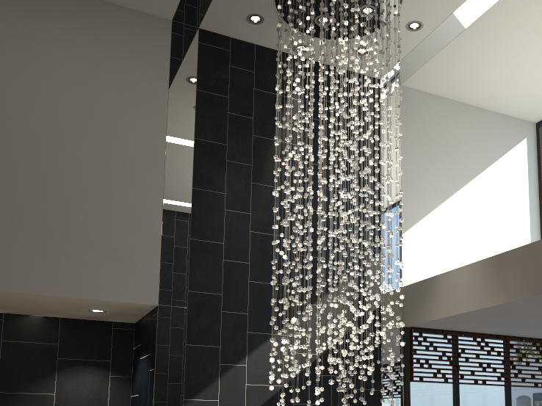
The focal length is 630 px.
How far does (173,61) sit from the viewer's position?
732 centimetres

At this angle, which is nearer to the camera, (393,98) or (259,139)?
(259,139)

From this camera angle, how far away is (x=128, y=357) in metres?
7.37

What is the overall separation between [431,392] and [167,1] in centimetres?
521

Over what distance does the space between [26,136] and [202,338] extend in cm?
256

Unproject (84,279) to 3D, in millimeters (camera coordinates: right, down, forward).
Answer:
(-1797, 744, 6219)

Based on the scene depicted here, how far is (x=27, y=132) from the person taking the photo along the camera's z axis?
648 cm

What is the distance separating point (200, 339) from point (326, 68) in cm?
368

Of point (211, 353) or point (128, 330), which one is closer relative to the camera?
point (211, 353)

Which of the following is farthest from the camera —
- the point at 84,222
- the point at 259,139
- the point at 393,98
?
the point at 393,98

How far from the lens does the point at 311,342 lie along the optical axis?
690 cm

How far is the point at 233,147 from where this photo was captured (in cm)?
728

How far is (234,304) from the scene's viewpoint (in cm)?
670

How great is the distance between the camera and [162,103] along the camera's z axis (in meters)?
7.12

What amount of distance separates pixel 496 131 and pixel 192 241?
4.70 m

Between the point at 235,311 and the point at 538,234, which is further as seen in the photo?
the point at 538,234

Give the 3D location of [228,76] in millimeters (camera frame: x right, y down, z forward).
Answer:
(-459, -1365, 7532)

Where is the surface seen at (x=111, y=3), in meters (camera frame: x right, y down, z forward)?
(-1.63, -2.01, 7.25)

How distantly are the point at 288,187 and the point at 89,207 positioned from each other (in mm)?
1998

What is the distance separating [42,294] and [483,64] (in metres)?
5.67

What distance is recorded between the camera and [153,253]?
21.5 feet

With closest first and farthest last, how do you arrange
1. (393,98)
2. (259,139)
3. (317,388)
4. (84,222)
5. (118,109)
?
(317,388), (84,222), (118,109), (259,139), (393,98)

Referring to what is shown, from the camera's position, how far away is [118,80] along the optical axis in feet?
23.0
